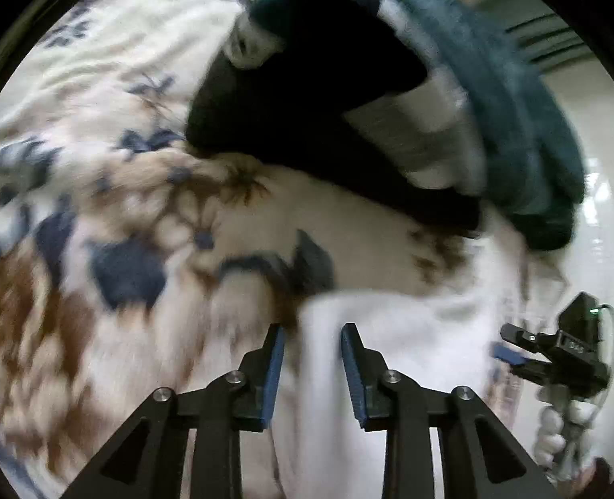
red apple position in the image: Not in the image.
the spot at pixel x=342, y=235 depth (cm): 17
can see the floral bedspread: True.
